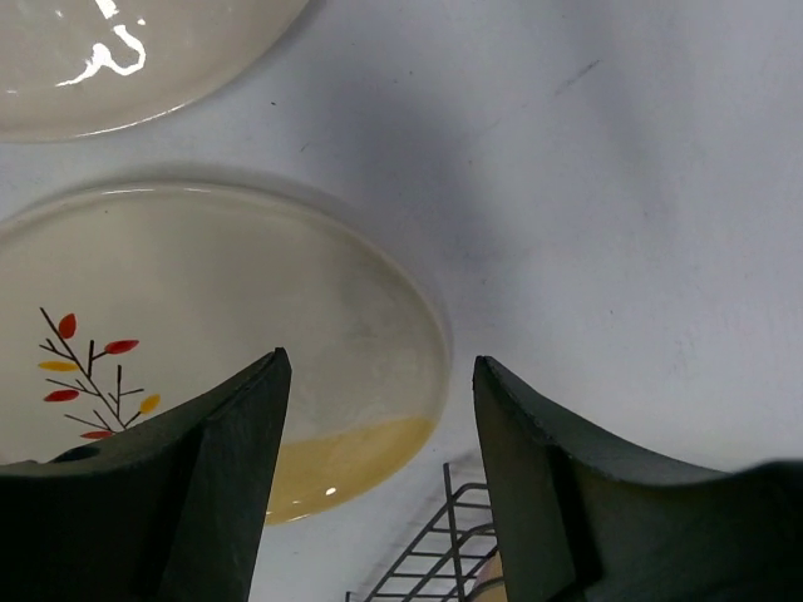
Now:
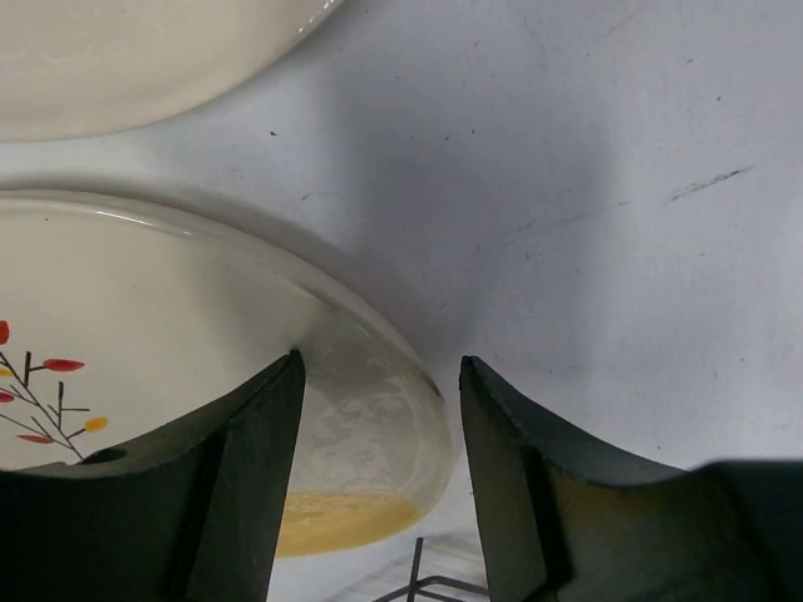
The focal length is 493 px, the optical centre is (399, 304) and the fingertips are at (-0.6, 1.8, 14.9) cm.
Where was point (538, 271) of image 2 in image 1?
[480, 171]
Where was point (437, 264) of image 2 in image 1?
[406, 182]
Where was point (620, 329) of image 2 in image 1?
[549, 208]
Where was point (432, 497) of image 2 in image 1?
[439, 403]
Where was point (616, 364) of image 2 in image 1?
[556, 239]
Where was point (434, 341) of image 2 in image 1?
[416, 252]
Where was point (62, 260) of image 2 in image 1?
[119, 244]
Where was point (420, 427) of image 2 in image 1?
[419, 340]
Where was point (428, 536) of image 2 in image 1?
[452, 460]
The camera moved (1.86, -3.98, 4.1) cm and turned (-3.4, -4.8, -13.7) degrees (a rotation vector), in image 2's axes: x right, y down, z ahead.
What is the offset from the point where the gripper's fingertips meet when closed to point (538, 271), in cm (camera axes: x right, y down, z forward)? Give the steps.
In image 1: (480, 171)
Lens distortion: small
Corrected for the turn = (480, 171) rotated by (3.4, 4.8, 13.7) degrees = (559, 165)
Parallax in y = 165 − 271 = -106 px
Pixels from centre = 165 − 304 = -139 px
Depth = (focal length × move down − pixels from centre × move ahead) / parallax = (493 × (-3.98) − (-139) × 4.1) / (-106) = (-1962.14 − (-569.9)) / (-106) = -1392.24 / (-106) = 13.1 cm
Right of the camera = (x − centre x) × depth / focal length = (538 − 399) × 13.1 / 493 = 3.7 cm
Down from the camera = (y − centre y) × depth / focal length = (271 − 304) × 13.1 / 493 = -0.9 cm
From the fingertips = (right, down, depth) − fingertips = (3.7, -0.9, 13.1) − (-0.6, 1.8, 14.9) = (4.3, -2.7, -1.8) cm
Between the fingers? no
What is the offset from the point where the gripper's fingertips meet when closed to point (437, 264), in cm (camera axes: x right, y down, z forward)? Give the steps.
In image 1: (406, 182)
Lens distortion: small
Corrected for the turn = (406, 182) rotated by (3.4, 4.8, 13.7) degrees = (481, 160)
Parallax in y = 160 − 264 = -104 px
Pixels from centre = 160 − 304 = -144 px
Depth = (focal length × move down − pixels from centre × move ahead) / parallax = (493 × (-3.98) − (-144) × 4.1) / (-104) = (-1962.14 − (-590.4)) / (-104) = -1371.74 / (-104) = 13.2 cm
Right of the camera = (x − centre x) × depth / focal length = (437 − 399) × 13.2 / 493 = 1.0 cm
Down from the camera = (y − centre y) × depth / focal length = (264 − 304) × 13.2 / 493 = -1.1 cm
From the fingertips = (right, down, depth) − fingertips = (1.0, -1.1, 13.2) − (-0.6, 1.8, 14.9) = (1.6, -2.9, -1.7) cm
Between the fingers? no
